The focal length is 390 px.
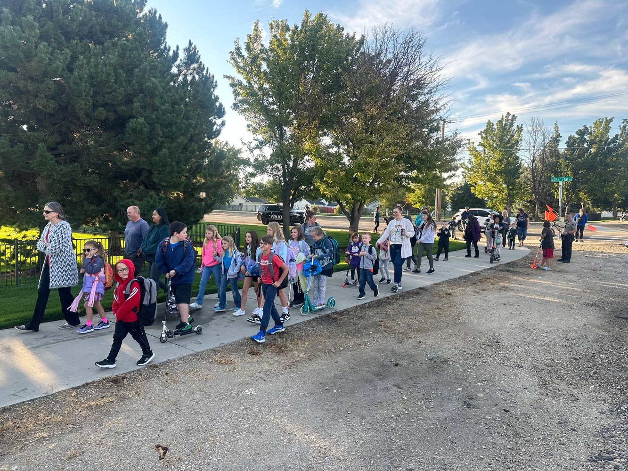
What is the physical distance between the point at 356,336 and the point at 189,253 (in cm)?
280

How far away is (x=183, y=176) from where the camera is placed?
1178 cm

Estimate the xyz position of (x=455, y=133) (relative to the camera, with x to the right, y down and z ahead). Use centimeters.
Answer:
(695, -501, 1916)

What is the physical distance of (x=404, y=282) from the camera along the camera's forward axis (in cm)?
1038

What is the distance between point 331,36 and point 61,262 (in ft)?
51.9

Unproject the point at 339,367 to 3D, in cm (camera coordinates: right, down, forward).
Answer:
(32, 164, 484)

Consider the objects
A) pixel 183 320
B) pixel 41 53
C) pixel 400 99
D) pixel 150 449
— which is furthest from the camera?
pixel 400 99

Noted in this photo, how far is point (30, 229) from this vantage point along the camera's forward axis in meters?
11.1

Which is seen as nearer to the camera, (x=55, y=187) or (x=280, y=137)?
(x=55, y=187)

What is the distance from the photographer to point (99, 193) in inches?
441

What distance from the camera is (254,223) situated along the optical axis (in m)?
37.2

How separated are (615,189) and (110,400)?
191ft

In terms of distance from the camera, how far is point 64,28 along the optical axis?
10.2m

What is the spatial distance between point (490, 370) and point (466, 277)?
691cm

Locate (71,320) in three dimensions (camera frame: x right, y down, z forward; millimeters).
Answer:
(-3674, 1290, 5914)

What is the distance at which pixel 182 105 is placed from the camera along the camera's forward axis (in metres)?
11.5

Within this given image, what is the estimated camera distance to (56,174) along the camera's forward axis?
956 cm

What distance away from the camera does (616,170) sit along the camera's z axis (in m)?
46.3

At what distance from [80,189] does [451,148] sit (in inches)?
600

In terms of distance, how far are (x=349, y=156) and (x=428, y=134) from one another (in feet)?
14.1

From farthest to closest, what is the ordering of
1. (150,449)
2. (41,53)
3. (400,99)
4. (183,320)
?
(400,99) > (41,53) > (183,320) > (150,449)

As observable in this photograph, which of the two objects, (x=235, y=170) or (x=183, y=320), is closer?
(x=183, y=320)

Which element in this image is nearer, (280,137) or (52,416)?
(52,416)
